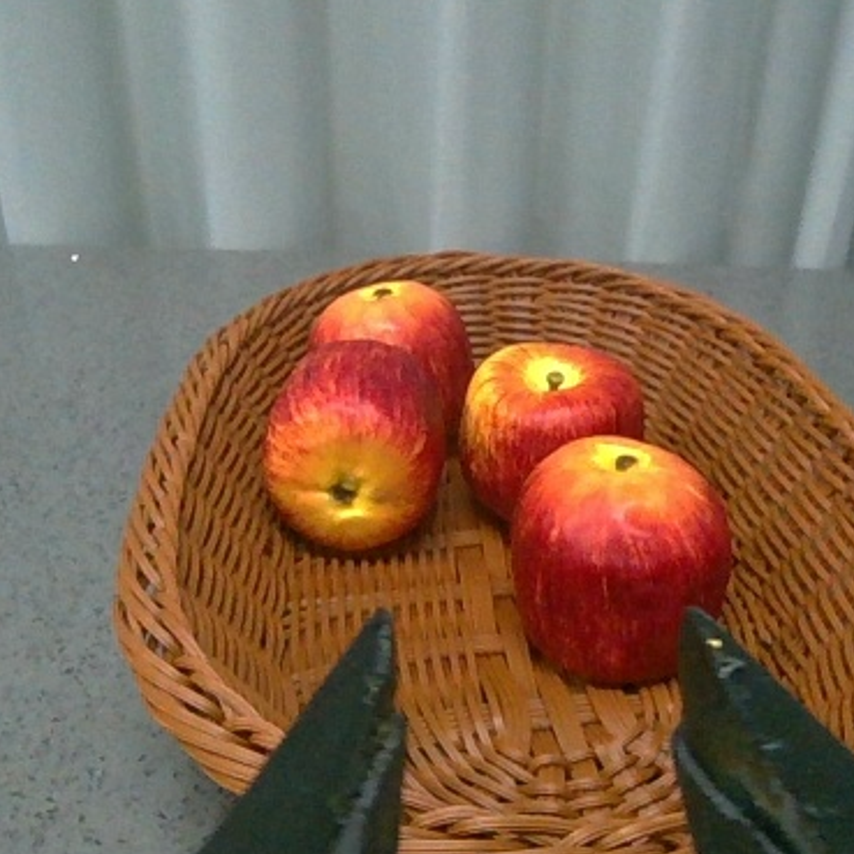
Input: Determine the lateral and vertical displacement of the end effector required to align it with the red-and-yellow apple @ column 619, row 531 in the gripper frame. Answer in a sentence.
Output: Go 4.2 cm right and 8.5 cm down.
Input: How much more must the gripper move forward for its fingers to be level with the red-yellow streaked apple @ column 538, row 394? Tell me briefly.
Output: Approx. 21.5 cm.
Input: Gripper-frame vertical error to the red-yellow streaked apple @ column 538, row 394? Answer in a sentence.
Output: The gripper should go 8.5 cm down.
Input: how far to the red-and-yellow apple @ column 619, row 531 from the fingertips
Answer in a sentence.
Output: I estimate 16.3 cm.
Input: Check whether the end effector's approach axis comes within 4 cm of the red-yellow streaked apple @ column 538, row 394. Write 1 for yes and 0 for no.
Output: 0
